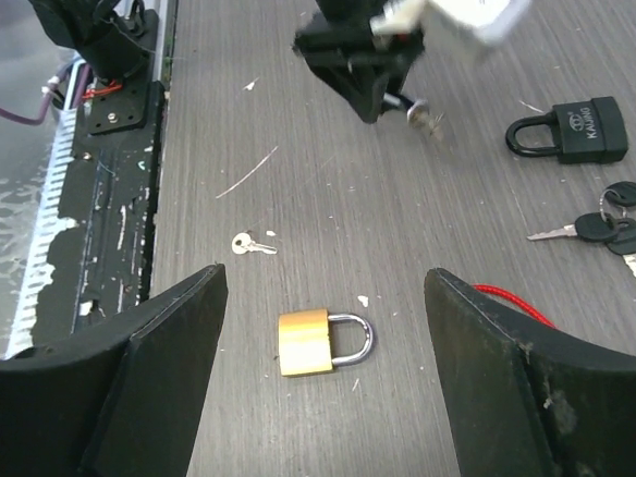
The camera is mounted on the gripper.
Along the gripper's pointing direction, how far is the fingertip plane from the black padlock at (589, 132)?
7.8 in
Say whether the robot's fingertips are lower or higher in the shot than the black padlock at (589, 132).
lower
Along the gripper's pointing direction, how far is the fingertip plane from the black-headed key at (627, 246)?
4.3 in
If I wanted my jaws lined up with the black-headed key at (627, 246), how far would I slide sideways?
right by 8.9 in
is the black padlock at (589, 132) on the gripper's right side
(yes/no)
yes
